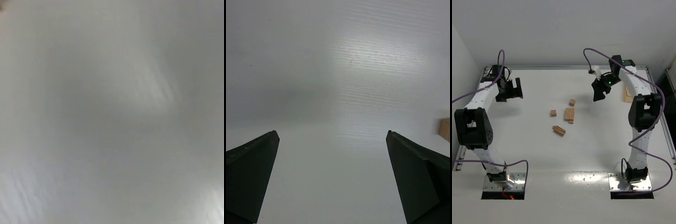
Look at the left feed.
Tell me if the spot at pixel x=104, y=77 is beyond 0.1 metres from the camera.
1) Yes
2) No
1
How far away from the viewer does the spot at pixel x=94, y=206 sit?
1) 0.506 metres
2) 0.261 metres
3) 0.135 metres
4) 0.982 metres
2
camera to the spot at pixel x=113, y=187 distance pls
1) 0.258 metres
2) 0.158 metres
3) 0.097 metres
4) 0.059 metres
1
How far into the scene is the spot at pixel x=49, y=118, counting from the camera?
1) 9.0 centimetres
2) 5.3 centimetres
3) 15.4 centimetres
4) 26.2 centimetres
4
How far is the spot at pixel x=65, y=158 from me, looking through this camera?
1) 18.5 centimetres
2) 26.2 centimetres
2
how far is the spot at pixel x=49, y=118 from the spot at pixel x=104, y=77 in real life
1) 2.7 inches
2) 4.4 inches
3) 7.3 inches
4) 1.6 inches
4
